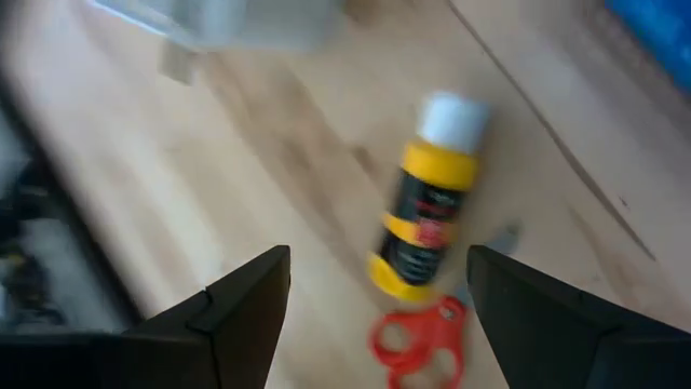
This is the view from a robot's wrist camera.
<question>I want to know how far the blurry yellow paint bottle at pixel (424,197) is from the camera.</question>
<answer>15.3 cm</answer>
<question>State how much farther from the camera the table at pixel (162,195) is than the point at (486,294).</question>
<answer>19.0 cm</answer>
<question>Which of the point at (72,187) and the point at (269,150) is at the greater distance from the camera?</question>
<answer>the point at (72,187)</answer>
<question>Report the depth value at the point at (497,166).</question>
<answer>16.7 cm</answer>
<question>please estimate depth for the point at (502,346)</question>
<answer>8.7 cm</answer>
